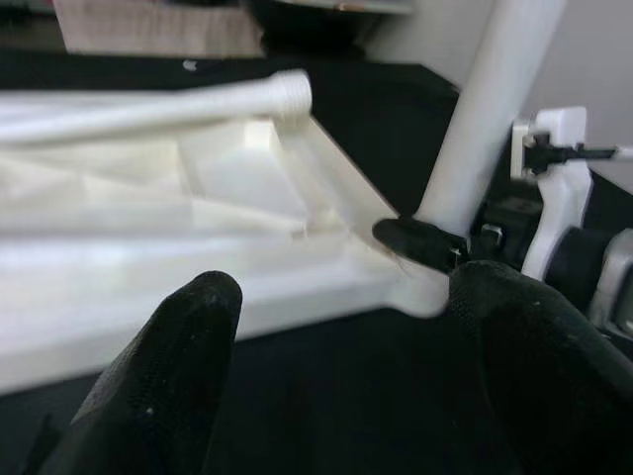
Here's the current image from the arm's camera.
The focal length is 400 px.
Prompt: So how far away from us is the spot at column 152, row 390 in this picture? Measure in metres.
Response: 0.061 metres or so.

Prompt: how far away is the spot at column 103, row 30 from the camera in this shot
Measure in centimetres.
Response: It's roughly 96.1 centimetres from the lens.

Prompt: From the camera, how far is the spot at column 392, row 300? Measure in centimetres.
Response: 33.9 centimetres from the camera.

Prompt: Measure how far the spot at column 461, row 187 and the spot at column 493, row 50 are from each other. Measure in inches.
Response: Close to 3.3 inches.

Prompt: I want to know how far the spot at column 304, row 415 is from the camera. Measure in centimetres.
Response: It's roughly 26.3 centimetres from the lens.

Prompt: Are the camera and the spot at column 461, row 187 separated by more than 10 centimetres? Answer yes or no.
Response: Yes

